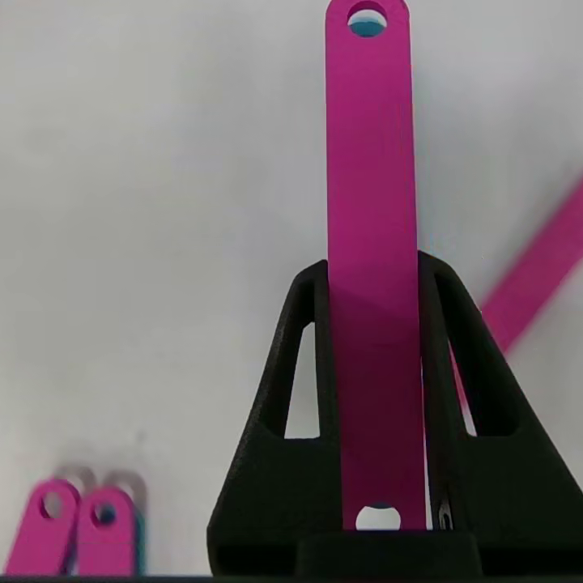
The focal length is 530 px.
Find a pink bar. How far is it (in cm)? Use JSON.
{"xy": [370, 242], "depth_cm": 11.9}
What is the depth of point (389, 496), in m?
0.117
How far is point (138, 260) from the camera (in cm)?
20.9
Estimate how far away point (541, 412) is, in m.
0.186
